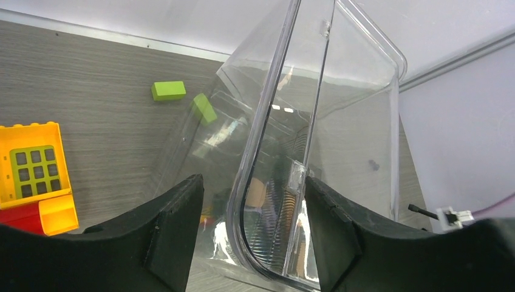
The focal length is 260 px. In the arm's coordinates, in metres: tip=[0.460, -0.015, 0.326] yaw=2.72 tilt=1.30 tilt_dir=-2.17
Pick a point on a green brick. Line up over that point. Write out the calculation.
Green brick: at (169, 90)
Going straight down, the gripper lands at: (252, 179)
Error right in the picture ≈ -0.001 m
Error up in the picture ≈ 0.214 m
Picture right, in the arm's axes = (cos(yaw), sin(yaw)) = (cos(2.72), sin(2.72)) = (-0.912, 0.409)
Picture up, in the arm's axes = (-sin(yaw), cos(yaw)) = (-0.409, -0.912)
Move = error right × picture right + error up × picture up = -0.001 × (-0.912, 0.409) + 0.214 × (-0.409, -0.912) = (-0.087, -0.196) m
New position = tip + move = (0.460, -0.015) + (-0.087, -0.196) = (0.373, -0.211) m
Distance to move = √((-0.087)² + (-0.196)²) = 0.214 m
Lined up to begin with (within 0.02 m)? 0.214 ≥ 0.02, so no
